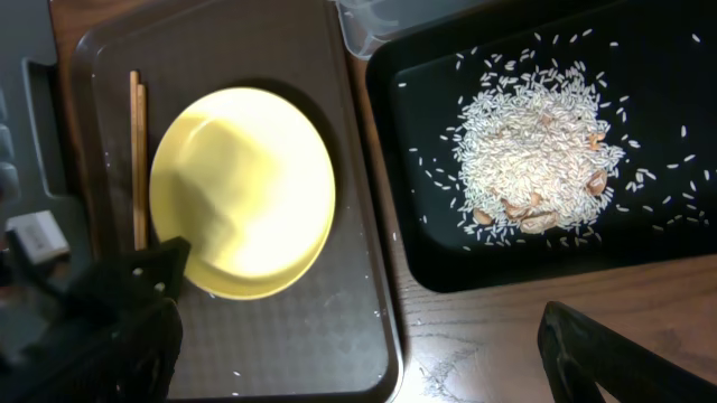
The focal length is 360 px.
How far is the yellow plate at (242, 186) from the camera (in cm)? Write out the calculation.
Actual size ≈ 19.3 cm
Edges: (242, 88), (242, 299)
Apparent size = 299 - 88 = 211 px
Depth = focal length × actual size / apparent size = 360 × 19.3 / 211 = 32.9 cm
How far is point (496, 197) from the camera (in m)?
0.281
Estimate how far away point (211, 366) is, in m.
0.360
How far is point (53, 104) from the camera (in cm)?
39.8
